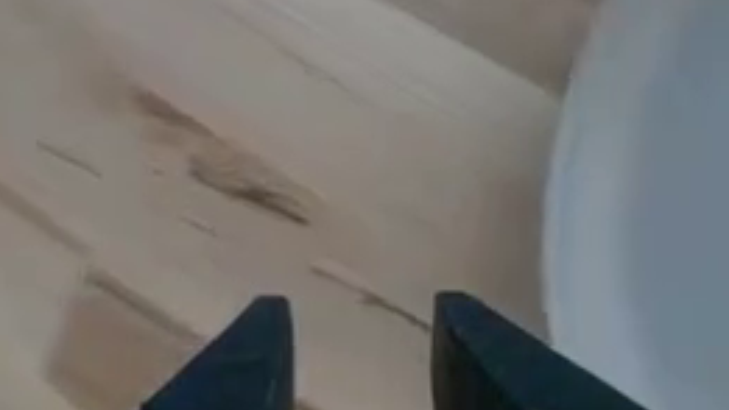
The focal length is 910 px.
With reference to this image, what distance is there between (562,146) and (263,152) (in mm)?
71

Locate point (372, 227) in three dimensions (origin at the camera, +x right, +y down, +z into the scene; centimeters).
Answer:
(0.1, 0.5, 19.9)

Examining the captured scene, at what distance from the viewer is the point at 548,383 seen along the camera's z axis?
0.08m

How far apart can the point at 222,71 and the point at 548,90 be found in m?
0.07

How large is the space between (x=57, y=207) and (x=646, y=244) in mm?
142

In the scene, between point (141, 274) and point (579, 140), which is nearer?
point (579, 140)

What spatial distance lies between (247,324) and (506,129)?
0.336 ft

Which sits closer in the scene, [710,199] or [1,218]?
[710,199]

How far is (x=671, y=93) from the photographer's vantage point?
0.550 ft

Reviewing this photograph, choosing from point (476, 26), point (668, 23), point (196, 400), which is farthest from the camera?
point (476, 26)

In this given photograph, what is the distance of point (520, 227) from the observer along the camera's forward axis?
18.8 cm

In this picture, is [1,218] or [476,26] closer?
[476,26]

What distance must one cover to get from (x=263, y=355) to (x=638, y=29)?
10.3 centimetres

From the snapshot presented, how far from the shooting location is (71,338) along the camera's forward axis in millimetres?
235

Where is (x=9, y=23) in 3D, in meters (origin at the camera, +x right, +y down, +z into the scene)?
(-0.090, -0.046, 0.220)

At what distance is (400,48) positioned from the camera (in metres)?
0.19

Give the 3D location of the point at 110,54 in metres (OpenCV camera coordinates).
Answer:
(-0.061, -0.036, 0.212)

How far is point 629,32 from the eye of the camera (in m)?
0.16

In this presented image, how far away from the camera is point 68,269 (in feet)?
0.76

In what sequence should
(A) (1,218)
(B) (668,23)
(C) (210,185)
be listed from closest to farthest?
(B) (668,23)
(C) (210,185)
(A) (1,218)

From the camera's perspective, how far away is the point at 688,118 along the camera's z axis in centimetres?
17.1

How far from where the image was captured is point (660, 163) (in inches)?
6.81

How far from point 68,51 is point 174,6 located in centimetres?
3.3
